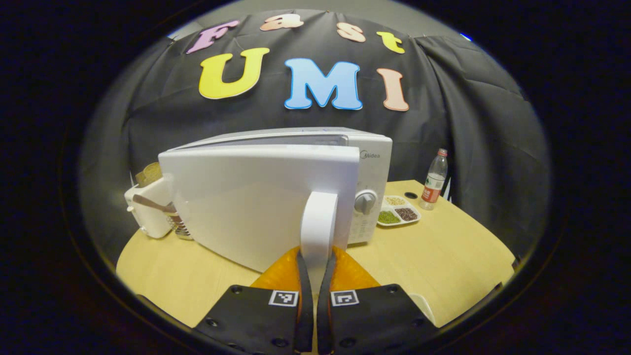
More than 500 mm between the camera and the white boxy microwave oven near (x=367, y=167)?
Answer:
Nope
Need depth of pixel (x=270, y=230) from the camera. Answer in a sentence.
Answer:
The estimated depth of pixel (x=270, y=230) from the camera is 163 mm.
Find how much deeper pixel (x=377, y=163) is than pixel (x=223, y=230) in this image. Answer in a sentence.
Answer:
From the camera, pixel (x=377, y=163) is more distant than pixel (x=223, y=230) by 53 mm.
